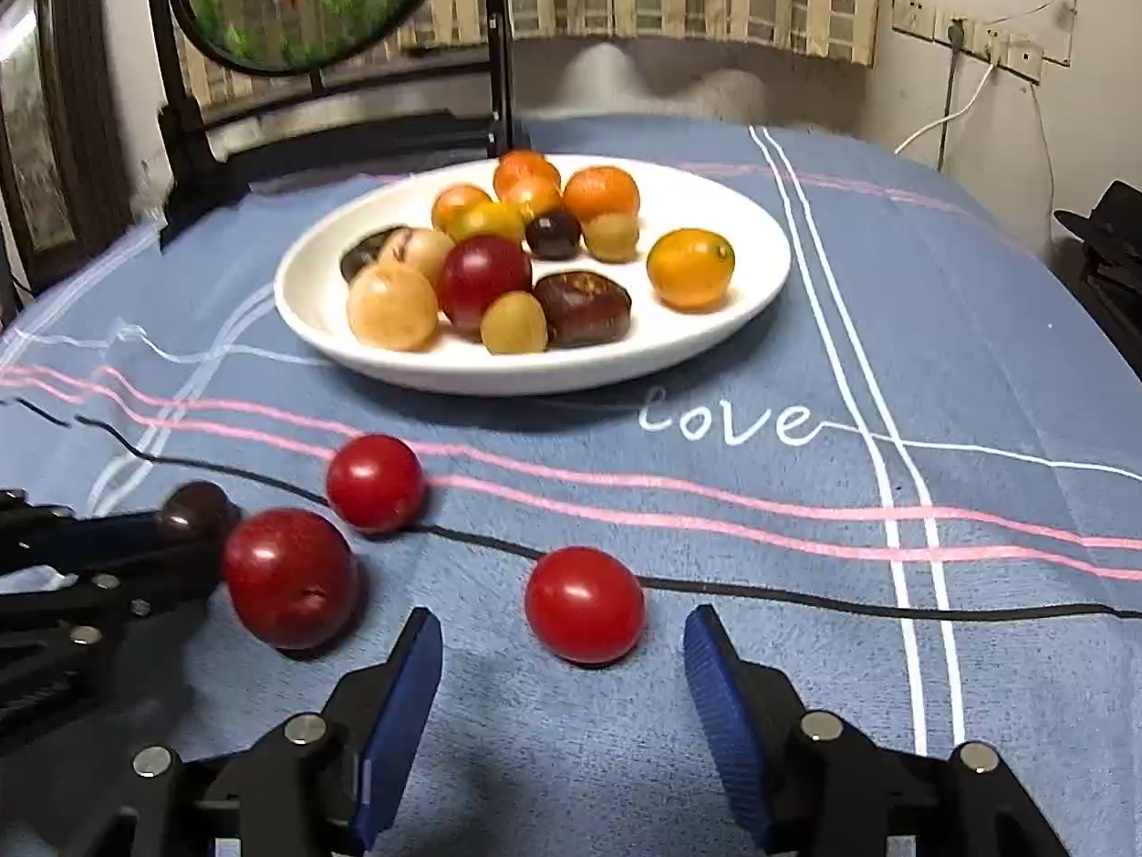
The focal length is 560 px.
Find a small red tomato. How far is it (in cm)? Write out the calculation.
Pixel: (583, 604)
Edge pixels: (527, 577), (641, 635)
Apparent size = √((641 - 527)² + (635 - 577)²) = 128 px
Actual size ≈ 3.1 cm
Depth = focal length × actual size / apparent size = 560 × 3.1 / 128 = 13.6 cm
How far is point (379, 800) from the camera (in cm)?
7.1
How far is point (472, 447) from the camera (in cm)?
19.4
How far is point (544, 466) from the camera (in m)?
0.187
